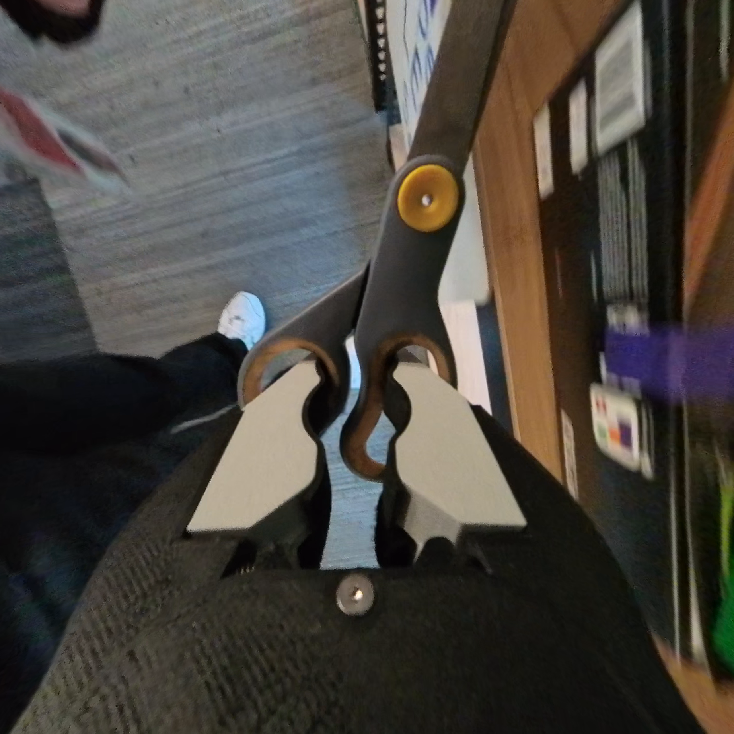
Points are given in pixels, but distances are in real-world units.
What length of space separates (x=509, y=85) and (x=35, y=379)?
0.477 metres

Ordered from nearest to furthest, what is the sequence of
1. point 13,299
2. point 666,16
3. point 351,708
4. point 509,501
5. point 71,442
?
point 351,708 → point 509,501 → point 666,16 → point 71,442 → point 13,299

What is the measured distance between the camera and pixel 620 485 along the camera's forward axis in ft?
0.512

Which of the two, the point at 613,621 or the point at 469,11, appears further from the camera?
the point at 469,11

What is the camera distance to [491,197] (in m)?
0.193

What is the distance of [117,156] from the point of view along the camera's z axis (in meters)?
0.845

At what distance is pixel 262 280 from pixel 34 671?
2.617 ft

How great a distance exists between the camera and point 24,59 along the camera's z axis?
2.694 feet

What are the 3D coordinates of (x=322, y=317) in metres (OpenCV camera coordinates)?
(-0.015, -0.017, 0.110)

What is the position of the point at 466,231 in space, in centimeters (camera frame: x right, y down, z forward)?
(7.1, -9.8, 23.3)

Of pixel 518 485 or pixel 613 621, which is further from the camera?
pixel 518 485

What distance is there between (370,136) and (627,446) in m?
0.892

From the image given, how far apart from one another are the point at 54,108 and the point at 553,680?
1367mm

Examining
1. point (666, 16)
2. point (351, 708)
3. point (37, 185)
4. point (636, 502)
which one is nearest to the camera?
point (351, 708)

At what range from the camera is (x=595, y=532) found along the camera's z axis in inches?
2.48

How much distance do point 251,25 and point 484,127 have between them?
96.0 centimetres

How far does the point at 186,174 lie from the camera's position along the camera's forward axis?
842mm

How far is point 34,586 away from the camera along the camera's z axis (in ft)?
0.754

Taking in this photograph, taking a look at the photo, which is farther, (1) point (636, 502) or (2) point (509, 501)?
(1) point (636, 502)

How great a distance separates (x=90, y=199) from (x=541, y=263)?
116.5 cm

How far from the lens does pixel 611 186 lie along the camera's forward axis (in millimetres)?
128

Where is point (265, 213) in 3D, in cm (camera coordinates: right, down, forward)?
(-26.9, -40.5, 84.4)

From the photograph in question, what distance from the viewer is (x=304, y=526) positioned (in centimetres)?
7.1
